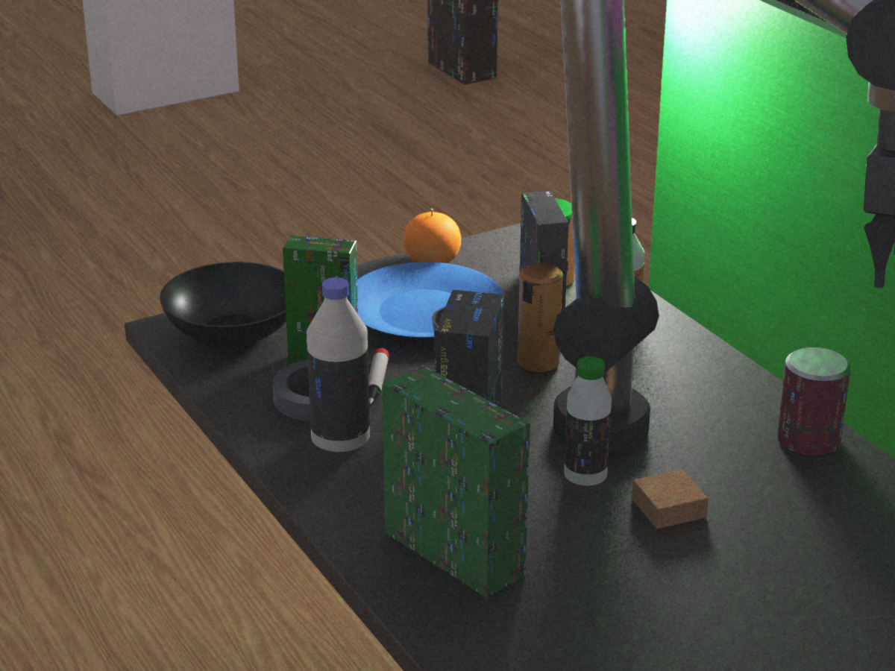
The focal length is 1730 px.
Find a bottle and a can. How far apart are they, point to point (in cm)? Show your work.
Bottle: pixel (338, 372), depth: about 196.8 cm
Can: pixel (813, 402), depth: about 197.2 cm
Difference across the image: about 54.4 cm
Depth difference = 197.2 - 196.8 = 0.4 cm
Distance = sqrt(difference across the image^2 + depth difference^2) = sqrt(54.4^2 + 0.4^2) = 54.4 cm
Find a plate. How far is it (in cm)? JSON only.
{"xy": [414, 294], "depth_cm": 235.5}
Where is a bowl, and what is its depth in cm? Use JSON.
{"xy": [227, 303], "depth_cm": 231.8}
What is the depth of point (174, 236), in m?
4.300
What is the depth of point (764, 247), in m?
2.480
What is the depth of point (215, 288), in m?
2.322
